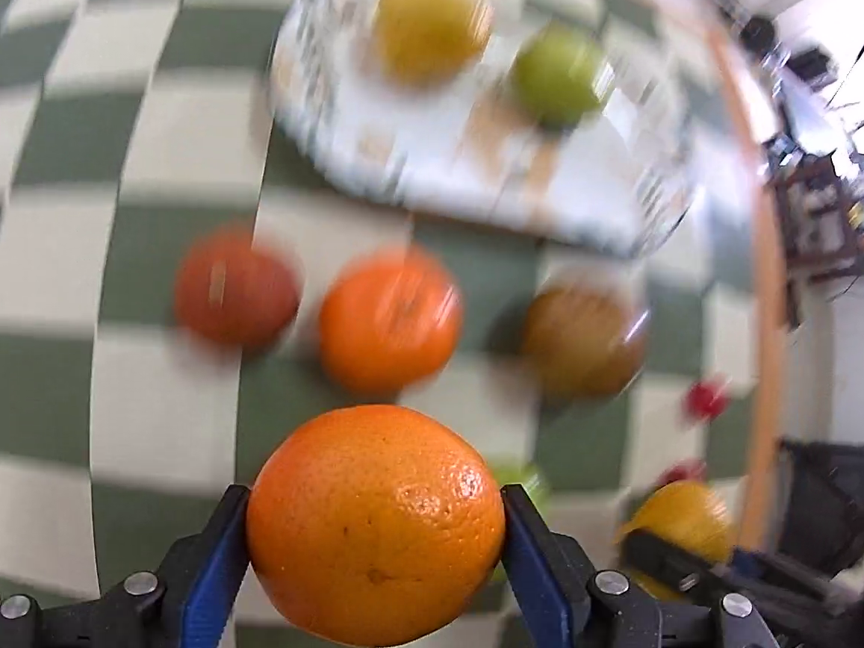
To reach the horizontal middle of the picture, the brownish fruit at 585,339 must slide left.
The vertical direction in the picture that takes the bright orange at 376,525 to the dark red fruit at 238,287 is up.
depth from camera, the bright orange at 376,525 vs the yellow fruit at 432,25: closer
